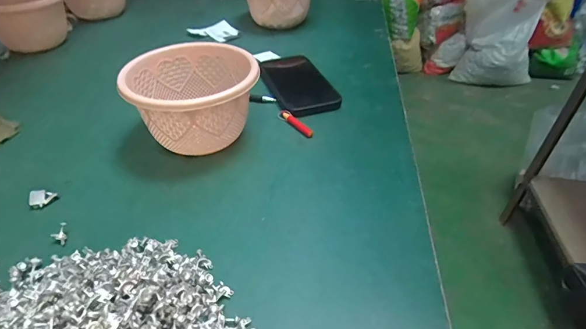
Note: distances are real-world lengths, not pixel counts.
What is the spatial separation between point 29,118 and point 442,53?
228.7cm

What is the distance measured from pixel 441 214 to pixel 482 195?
29.5 centimetres

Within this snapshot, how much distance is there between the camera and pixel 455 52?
2.31 metres

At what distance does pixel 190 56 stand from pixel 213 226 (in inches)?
9.15

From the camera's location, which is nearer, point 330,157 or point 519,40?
point 330,157

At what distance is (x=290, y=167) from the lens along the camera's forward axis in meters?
0.41

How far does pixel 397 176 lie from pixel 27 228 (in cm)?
36.7

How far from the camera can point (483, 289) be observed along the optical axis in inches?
43.14

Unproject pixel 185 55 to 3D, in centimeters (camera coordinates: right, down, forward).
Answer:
(-13.2, -13.4, 45.7)

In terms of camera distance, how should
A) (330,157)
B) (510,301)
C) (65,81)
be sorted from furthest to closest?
(510,301)
(65,81)
(330,157)

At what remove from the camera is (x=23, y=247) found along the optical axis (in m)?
0.32

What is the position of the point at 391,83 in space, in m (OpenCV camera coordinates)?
(0.143, -0.118, 0.550)

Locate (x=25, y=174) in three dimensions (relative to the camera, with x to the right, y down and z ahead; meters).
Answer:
(-0.295, 0.011, 0.403)

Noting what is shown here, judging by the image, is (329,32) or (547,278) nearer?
(329,32)

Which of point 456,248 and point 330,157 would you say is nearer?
point 330,157

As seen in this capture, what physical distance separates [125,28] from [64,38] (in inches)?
4.42

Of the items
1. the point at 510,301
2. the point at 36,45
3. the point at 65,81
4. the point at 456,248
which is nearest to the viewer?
the point at 65,81

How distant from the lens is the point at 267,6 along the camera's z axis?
677 mm

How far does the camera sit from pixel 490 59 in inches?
85.74

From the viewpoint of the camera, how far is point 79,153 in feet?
1.41

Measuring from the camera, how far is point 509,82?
86.81 inches

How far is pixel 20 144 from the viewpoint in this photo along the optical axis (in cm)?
44.6

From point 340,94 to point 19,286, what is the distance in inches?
16.49
